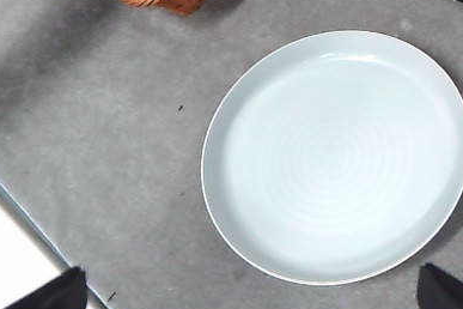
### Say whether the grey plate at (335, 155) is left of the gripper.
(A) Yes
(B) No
(B) No

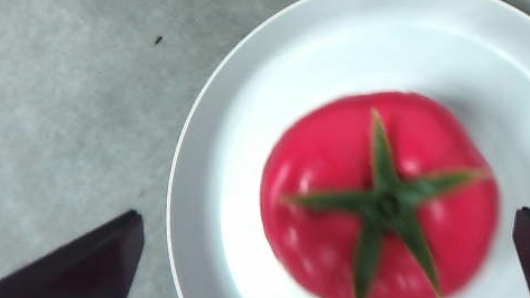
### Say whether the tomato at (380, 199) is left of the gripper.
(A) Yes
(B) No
(B) No

